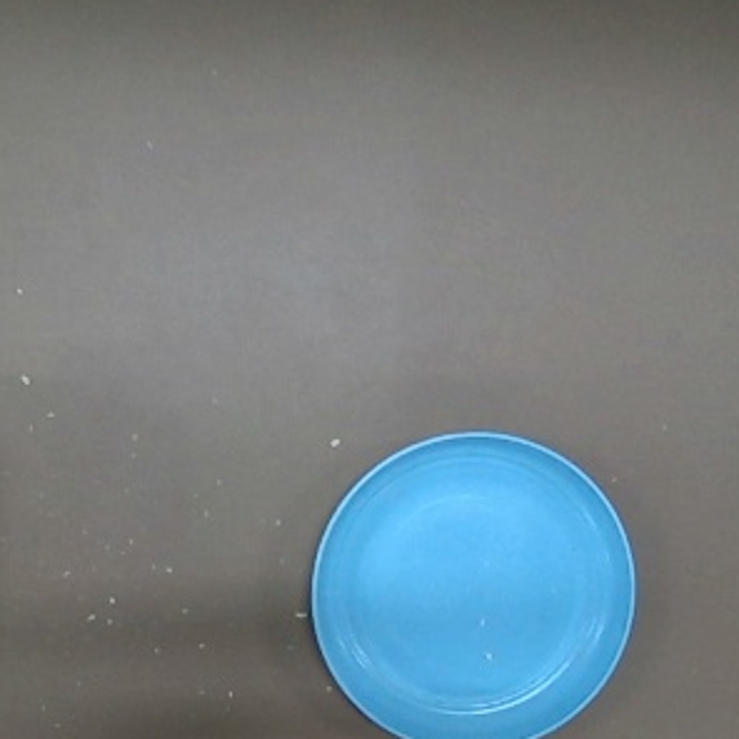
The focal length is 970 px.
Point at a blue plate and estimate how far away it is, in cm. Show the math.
Location: (473, 580)
Endpoints: (313, 592), (632, 592)
Span in pixels = 632 - 313 = 319 px
Physical span ≈ 19.8 cm
Distance = focal length × physical span / span in pixels = 970 × 19.8 / 319 = 60.2 cm
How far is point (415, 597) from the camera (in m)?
0.608
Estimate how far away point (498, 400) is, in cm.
60.5
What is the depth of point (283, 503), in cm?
60.8
